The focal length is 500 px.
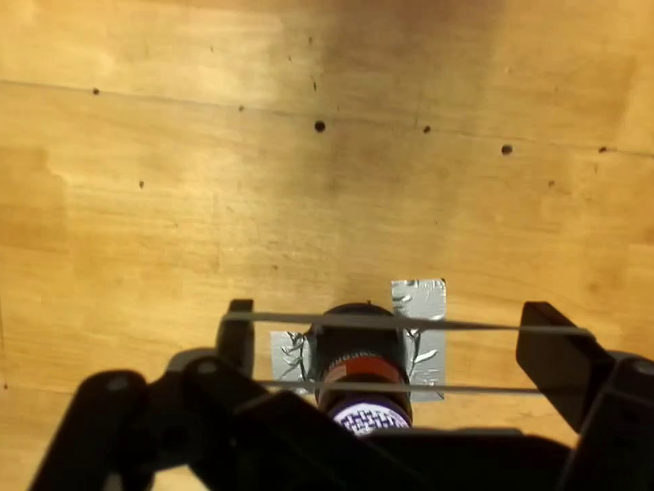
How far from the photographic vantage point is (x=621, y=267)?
1.501 feet

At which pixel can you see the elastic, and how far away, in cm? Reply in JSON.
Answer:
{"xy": [359, 318], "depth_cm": 44.0}

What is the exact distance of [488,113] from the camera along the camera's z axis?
0.423 meters

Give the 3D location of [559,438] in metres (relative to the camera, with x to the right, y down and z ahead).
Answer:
(0.225, 0.188, 0.502)

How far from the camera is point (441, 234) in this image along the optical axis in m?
0.452

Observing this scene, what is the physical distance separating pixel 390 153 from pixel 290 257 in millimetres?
129

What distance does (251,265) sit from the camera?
0.463 metres

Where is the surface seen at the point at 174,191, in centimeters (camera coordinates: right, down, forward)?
(-13.9, -4.9, 44.5)

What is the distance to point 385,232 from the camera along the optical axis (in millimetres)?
453

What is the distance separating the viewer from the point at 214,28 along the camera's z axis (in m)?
0.406

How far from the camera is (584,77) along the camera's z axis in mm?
414

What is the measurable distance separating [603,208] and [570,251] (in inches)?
1.76

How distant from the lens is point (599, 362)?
0.129m

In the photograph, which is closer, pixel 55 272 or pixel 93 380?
pixel 93 380

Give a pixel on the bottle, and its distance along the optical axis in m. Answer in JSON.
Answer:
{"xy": [366, 368], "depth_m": 0.378}

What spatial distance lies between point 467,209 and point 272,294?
7.56 inches

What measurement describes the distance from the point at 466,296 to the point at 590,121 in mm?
177

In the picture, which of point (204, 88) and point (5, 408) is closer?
point (204, 88)

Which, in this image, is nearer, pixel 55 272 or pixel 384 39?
pixel 384 39
